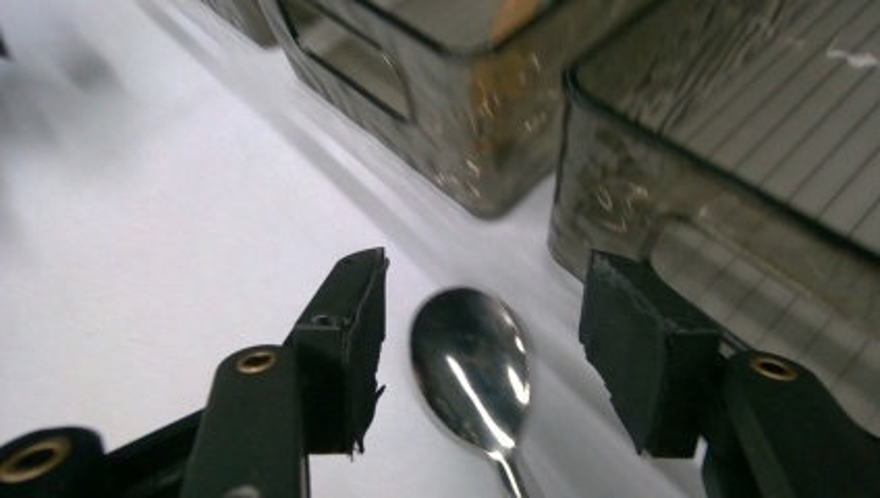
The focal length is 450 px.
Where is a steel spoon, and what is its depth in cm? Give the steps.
Location: (472, 364)
Edges: (422, 392), (530, 392)
Size in the image = 530 - 422 = 108 px
True size: about 3.3 cm
Distance from the camera = focal length * true size / size in the image = 450 * 3.3 / 108 = 13.8 cm
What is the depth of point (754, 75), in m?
0.186
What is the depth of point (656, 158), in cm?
9.1
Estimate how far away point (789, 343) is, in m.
0.134
